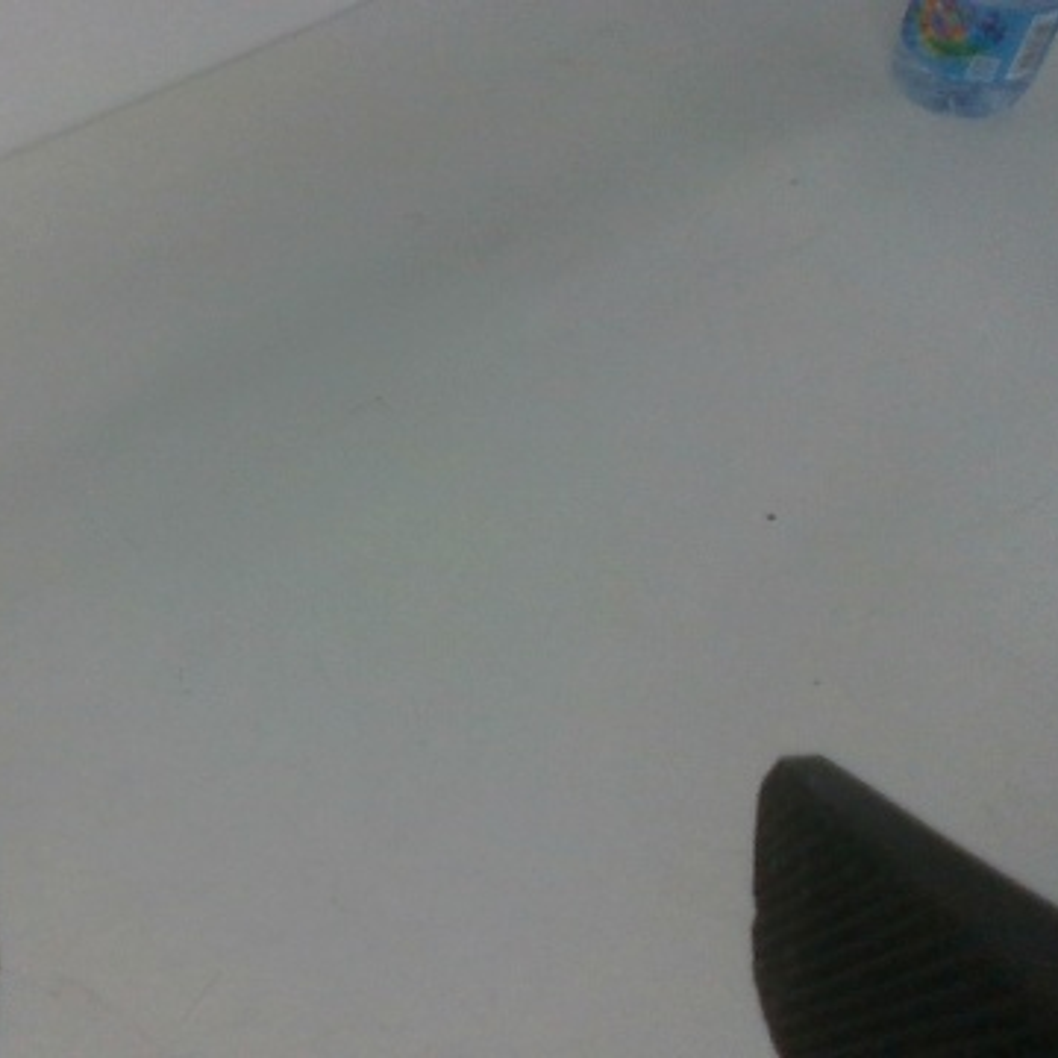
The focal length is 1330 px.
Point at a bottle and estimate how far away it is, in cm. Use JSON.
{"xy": [974, 42], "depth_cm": 58.7}
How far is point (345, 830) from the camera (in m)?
0.43
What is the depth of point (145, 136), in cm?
62.9
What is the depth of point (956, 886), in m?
0.09
